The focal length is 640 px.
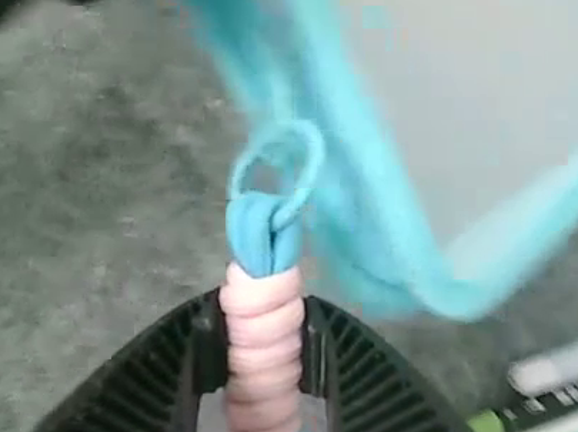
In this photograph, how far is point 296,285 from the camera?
0.412ft

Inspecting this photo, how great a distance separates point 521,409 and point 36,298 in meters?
0.18

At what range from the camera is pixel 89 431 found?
90 millimetres

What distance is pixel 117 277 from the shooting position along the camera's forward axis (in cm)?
22.9

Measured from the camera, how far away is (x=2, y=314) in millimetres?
222

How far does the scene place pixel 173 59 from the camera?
0.789 ft

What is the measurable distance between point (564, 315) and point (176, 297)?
15.4 cm

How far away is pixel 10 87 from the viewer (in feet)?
0.76

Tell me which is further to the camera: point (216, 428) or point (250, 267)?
point (216, 428)

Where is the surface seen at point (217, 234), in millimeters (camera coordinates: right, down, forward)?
(-26, 7, 236)

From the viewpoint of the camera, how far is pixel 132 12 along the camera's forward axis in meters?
0.24

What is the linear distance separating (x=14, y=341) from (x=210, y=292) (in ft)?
0.40

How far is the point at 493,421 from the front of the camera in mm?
240

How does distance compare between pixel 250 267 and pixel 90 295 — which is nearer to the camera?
pixel 250 267

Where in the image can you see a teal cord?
[269, 227]

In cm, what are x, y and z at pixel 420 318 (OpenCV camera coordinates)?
(5.0, 4.0, 24.6)

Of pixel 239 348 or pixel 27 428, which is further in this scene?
pixel 27 428

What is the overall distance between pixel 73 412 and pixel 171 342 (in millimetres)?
24
